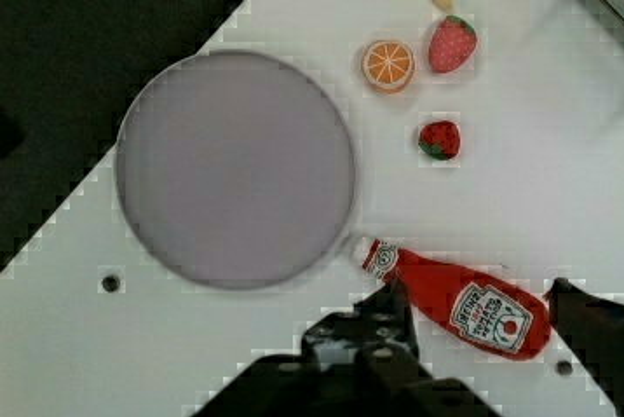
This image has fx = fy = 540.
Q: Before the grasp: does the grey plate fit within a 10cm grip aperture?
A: no
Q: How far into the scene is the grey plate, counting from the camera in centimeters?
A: 55.9cm
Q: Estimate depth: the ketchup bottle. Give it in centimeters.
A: 53.2cm
